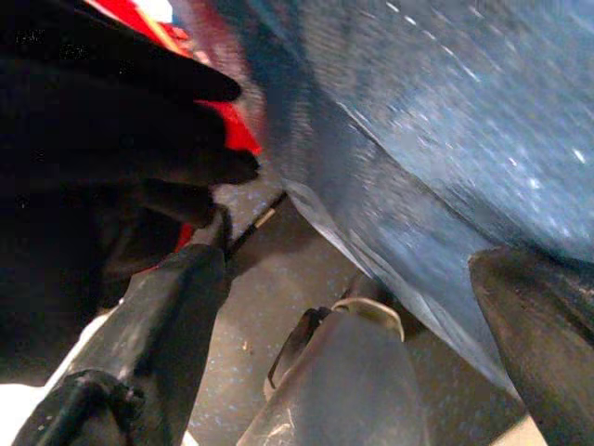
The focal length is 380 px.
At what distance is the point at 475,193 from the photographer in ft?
0.288

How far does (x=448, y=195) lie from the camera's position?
0.099 m

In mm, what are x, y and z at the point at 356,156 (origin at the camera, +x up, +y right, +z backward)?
(23, 22, -141)

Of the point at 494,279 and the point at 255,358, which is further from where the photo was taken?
the point at 255,358

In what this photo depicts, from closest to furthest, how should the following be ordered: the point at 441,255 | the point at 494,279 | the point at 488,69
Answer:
the point at 488,69
the point at 494,279
the point at 441,255

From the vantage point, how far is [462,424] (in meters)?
0.571

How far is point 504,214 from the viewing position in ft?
0.286

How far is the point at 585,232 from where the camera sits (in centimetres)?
7.5

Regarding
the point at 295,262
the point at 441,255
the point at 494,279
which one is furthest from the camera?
the point at 295,262

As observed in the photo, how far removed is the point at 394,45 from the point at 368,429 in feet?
0.415

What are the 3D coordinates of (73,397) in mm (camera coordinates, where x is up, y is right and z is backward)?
(-25, -31, -52)

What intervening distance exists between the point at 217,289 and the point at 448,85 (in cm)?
6.9

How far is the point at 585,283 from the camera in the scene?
66 millimetres

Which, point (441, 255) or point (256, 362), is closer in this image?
point (441, 255)

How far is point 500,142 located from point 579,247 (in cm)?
3.2

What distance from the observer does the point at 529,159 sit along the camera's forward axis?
6.8cm

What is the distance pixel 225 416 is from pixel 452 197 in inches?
27.16

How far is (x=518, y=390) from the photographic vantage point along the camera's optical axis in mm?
81

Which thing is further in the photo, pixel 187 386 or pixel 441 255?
pixel 441 255

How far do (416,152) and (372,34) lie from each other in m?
0.031

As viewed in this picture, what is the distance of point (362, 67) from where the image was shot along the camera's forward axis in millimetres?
87

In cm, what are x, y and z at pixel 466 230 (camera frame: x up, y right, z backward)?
(-0.3, 5.0, -11.0)

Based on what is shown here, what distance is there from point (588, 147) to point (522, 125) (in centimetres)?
1.0
